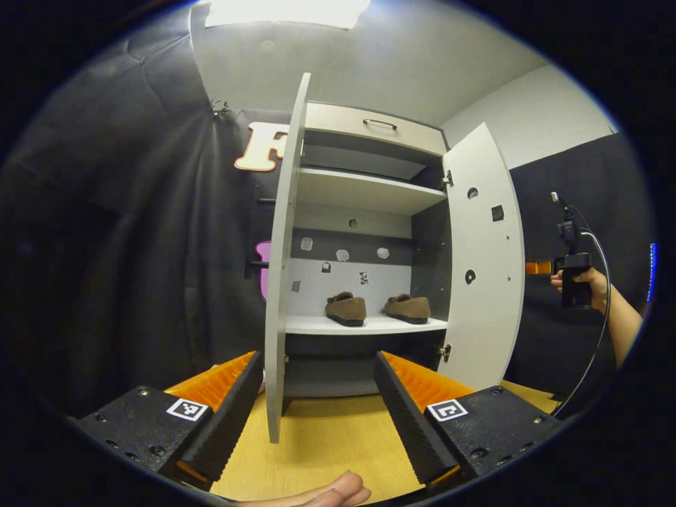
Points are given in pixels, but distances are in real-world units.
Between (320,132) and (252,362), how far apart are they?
0.663 m

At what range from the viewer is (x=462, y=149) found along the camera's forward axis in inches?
20.81

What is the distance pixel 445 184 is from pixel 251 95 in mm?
2064

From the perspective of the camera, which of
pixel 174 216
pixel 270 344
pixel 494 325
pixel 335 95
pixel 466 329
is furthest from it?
pixel 335 95

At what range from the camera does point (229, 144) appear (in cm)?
79.7

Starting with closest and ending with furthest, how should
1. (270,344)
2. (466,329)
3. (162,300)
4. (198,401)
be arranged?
(198,401) < (270,344) < (466,329) < (162,300)

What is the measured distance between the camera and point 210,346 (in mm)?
734

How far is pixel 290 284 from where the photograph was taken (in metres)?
0.751

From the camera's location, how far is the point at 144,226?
1.532 feet

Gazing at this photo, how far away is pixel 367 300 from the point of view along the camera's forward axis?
0.804 m

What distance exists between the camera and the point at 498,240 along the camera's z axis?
41.9 cm

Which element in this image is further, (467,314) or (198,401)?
(467,314)

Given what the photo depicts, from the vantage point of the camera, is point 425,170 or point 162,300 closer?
point 162,300

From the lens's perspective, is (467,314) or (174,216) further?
(174,216)

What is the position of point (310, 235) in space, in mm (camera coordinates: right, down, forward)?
(-94, -72, 781)

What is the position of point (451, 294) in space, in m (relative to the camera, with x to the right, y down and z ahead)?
(0.325, 0.130, 0.574)

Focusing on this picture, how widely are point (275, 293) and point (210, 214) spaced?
0.710 meters

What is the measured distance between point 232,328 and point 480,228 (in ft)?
2.998

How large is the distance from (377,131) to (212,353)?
43.72 inches

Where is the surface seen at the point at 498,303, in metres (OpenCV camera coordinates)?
(0.359, 0.120, 0.396)

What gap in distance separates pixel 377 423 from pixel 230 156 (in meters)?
1.196

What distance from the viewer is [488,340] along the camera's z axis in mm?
397

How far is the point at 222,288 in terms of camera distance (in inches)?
30.25
